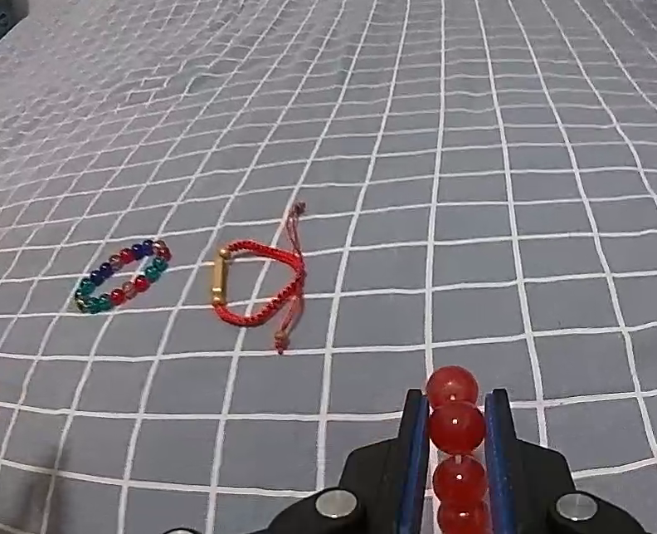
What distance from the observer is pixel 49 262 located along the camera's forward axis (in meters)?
0.373

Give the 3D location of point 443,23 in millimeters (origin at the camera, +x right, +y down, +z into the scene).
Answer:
(134, -319, 603)

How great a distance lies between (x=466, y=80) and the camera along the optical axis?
1.548 ft

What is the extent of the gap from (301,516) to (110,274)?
1.005 feet

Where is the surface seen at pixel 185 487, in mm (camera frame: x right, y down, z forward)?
(-72, 99, 218)

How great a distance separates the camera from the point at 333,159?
0.395 m

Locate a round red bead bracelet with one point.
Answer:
(461, 475)

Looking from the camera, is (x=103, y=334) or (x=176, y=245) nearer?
(x=103, y=334)

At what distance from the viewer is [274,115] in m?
0.478

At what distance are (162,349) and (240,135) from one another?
0.243m

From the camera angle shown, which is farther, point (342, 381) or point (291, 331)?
point (291, 331)

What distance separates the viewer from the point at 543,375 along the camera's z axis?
219mm

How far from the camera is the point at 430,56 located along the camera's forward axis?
1.746ft

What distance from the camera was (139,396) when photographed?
0.260 m

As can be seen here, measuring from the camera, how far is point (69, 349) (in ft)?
0.974

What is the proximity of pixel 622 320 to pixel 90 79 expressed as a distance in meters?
0.794

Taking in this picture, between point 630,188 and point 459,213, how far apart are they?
0.401 feet

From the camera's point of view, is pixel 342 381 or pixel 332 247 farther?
pixel 332 247
